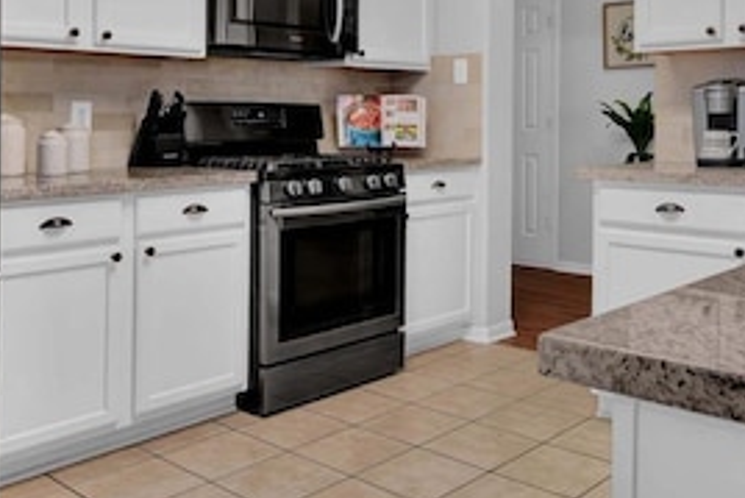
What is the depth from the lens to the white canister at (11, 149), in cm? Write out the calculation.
Edges: (13, 114), (13, 178)
Real size across the view ≈ 21.8 cm
Size in the image = 178 − 114 = 64 px
Focal length ≈ 850 px
Distance = focal length × real size / size in the image = 850 × 21.8 / 64 = 289.5 cm
